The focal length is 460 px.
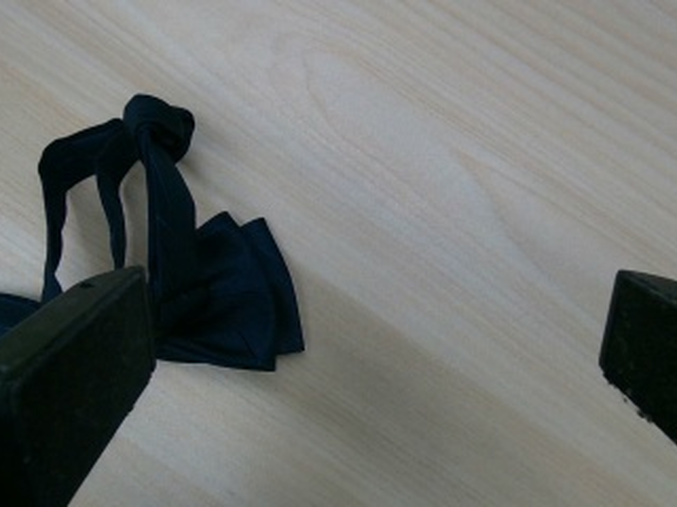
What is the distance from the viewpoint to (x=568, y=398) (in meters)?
0.164

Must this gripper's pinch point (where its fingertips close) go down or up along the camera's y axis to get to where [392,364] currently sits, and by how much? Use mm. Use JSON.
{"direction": "down", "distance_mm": 32}

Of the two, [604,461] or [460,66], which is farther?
[460,66]

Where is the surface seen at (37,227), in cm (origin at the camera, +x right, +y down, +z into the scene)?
(-10.5, -0.9, 15.8)

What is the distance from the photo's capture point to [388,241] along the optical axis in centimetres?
16.7

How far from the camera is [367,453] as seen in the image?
0.155 meters

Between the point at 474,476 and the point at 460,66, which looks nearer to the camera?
the point at 474,476

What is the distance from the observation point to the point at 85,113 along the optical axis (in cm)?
16.6

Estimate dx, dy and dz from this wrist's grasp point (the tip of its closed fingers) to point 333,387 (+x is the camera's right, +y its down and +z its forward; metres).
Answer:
(-0.009, 0.039, 0.045)

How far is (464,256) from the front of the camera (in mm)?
169

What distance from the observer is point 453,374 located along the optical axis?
6.36 inches

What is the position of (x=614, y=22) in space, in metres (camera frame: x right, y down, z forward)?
(0.115, -0.097, 0.192)

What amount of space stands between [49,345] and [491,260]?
145 mm

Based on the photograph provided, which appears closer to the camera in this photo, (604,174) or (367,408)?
(367,408)

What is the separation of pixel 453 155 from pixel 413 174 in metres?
0.018

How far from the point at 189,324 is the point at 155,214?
0.037 metres

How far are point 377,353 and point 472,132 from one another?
0.092 metres

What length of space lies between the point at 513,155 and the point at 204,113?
118 millimetres

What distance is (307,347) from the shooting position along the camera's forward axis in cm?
15.9

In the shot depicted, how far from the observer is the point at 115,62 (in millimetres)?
170

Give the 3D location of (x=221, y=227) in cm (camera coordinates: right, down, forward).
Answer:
(-4.0, -0.9, 15.6)

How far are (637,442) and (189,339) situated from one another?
6.29 inches

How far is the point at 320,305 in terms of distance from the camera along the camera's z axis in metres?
0.162

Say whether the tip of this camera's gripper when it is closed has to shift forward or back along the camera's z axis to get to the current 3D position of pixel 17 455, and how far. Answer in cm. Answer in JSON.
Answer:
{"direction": "back", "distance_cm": 5.8}

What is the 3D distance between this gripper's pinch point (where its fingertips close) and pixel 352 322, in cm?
5.2
